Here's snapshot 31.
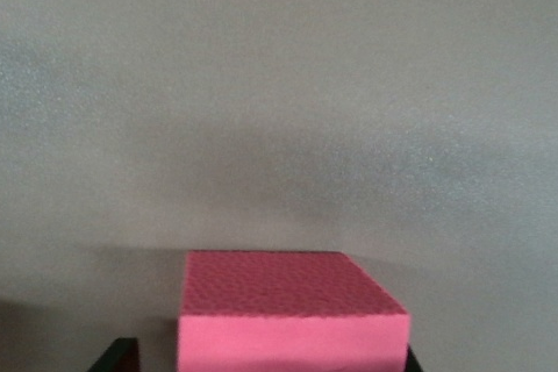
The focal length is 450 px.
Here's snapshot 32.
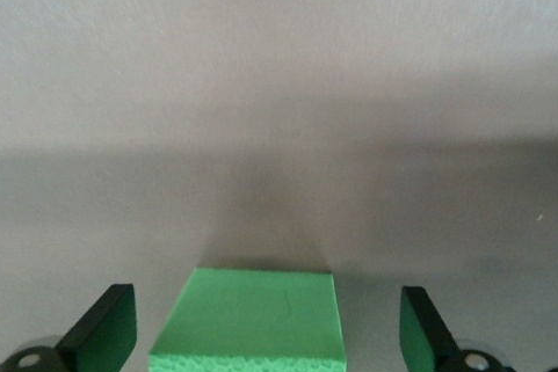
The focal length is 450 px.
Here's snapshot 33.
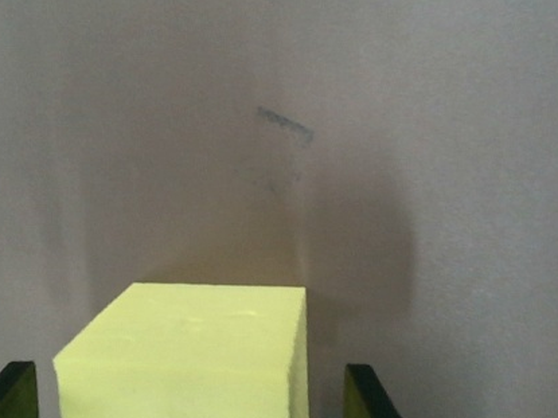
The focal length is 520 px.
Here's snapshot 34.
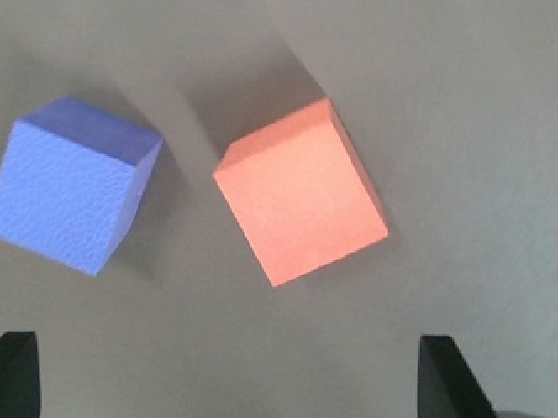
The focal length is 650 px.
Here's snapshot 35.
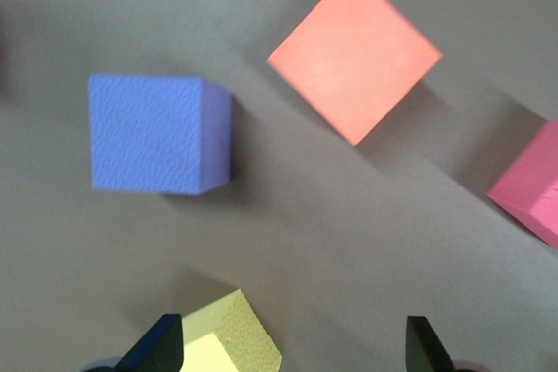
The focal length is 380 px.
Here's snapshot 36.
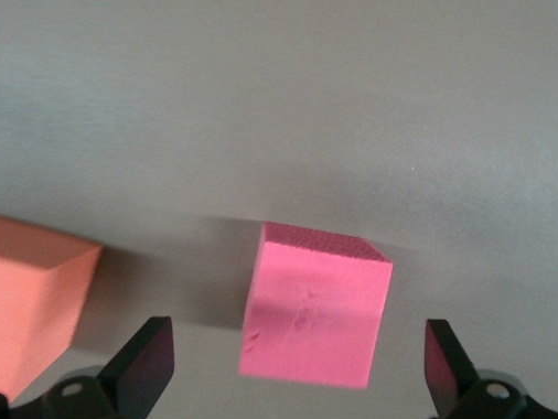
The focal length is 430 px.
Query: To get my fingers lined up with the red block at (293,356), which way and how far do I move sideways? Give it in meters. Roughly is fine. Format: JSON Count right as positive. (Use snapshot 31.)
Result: {"right_m": 0.01}
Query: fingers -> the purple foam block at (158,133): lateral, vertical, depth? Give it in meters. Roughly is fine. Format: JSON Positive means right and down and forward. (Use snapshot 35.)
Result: {"right_m": -0.07, "down_m": -0.09, "forward_m": 0.04}
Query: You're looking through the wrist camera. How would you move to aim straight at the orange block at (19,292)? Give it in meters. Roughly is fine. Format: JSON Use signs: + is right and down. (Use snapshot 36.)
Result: {"right_m": -0.11, "down_m": -0.02}
